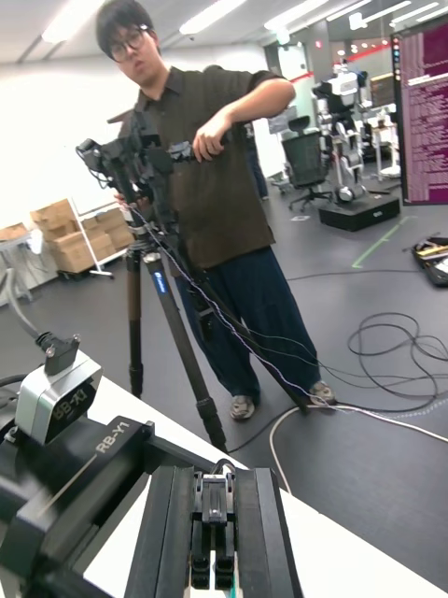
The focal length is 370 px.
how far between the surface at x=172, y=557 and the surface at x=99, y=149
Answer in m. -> 1.004
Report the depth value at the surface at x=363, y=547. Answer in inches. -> 17.9
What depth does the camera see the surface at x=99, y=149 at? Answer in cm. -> 93.0
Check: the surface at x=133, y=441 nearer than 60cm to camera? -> Yes.
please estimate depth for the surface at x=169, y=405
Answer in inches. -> 82.1
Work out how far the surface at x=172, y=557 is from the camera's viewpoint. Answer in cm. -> 7.5
